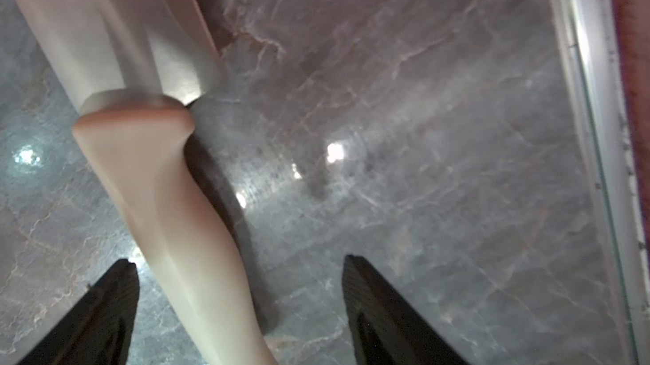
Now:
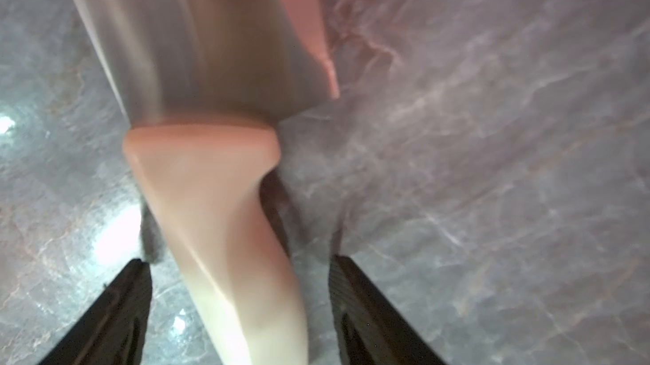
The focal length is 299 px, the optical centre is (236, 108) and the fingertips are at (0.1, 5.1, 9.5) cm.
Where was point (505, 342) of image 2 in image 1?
[448, 301]
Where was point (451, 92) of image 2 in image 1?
[331, 71]
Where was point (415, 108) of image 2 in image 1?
[305, 86]
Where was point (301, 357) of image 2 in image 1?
[244, 305]
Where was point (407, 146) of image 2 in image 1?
[307, 119]
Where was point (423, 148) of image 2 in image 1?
[321, 120]
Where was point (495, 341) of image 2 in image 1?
[439, 300]
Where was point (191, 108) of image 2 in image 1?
[120, 98]
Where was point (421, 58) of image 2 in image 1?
[299, 46]
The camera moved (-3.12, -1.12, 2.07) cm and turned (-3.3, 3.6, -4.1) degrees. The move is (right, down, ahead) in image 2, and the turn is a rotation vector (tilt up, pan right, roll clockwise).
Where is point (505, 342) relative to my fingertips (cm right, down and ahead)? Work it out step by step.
In image 1: (448, 301)
Lens distortion: small
Without the rotation = (448, 301) rotated by (3.3, -3.6, 4.1) degrees = (402, 283)
Disparity in x = 402 - 505 = -103 px
Pixels from centre = 402 - 236 = 166 px
Depth = (focal length × move right - pixels from centre × move ahead) / disparity = (299 × (-3.12) - 166 × 2.07) / (-103) = (-932.88 - 343.62) / (-103) = -1276.5 / (-103) = 12.4 cm
Right of the camera ≈ 11.2 cm
Down from the camera ≈ 9.1 cm
Offset = (right, down, depth) - fingertips = (11.2, 9.1, 12.4) - (0.1, 5.1, 9.5) = (11.1, 4.0, 2.9) cm
If I closed now, would that point be between the fingertips? no
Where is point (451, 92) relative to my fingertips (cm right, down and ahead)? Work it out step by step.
In image 1: (331, 71)
Lens distortion: small
Without the rotation = (331, 71) rotated by (3.3, -3.6, 4.1) degrees = (314, 60)
Disparity in x = 314 - 451 = -137 px
Pixels from centre = 314 - 236 = 78 px
Depth = (focal length × move right - pixels from centre × move ahead) / disparity = (299 × (-3.12) - 78 × 2.07) / (-137) = (-932.88 - 161.46) / (-137) = -1094.34 / (-137) = 8.0 cm
Right of the camera = (x - centre x) × depth / focal length = (451 - 236) × 8.0 / 299 = 5.8 cm
Down from the camera = (y - centre y) × depth / focal length = (92 - 108) × 8.0 / 299 = -0.4 cm
Offset = (right, down, depth) - fingertips = (5.8, -0.4, 8.0) - (0.1, 5.1, 9.5) = (5.7, -5.5, -1.5) cm
If I closed now, would that point be between the fingertips? no
